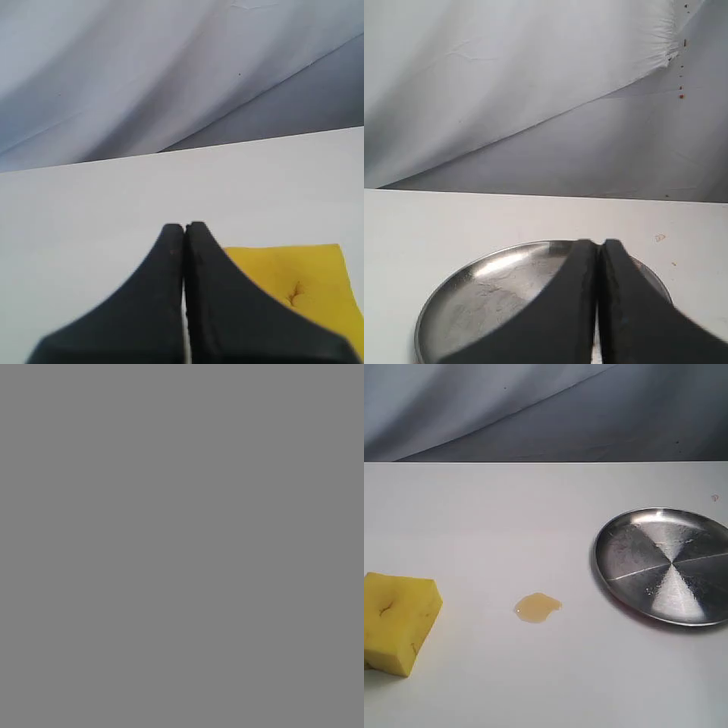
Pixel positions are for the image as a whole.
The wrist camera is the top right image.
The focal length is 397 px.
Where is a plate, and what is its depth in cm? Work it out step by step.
Position in the image: (488, 295)
Opposite edges: (414, 340), (565, 240)
Size in the image = √((565 - 414)² + (340 - 240)²) = 181 px
True size ≈ 22.1 cm
Distance from the camera = focal length × true size / size in the image = 397 × 22.1 / 181 = 48.5 cm
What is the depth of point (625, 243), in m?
0.583
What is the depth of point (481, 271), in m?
0.501
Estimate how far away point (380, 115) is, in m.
0.911
